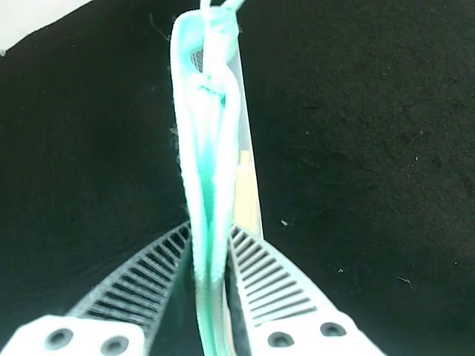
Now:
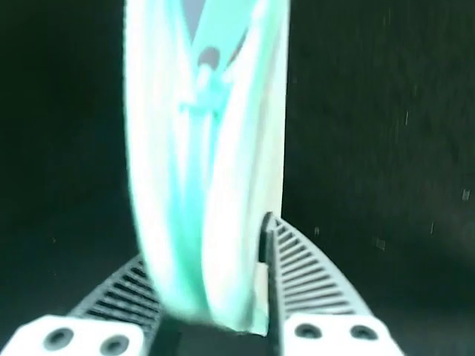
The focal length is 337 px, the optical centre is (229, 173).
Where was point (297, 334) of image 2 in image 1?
on the gripper
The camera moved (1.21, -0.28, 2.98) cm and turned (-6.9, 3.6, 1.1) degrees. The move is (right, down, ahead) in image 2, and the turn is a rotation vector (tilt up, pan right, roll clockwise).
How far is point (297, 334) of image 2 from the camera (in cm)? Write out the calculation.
Match in image 1: it moves with the camera, so can't triangulate
Depth by eye ≈ 7.7 cm
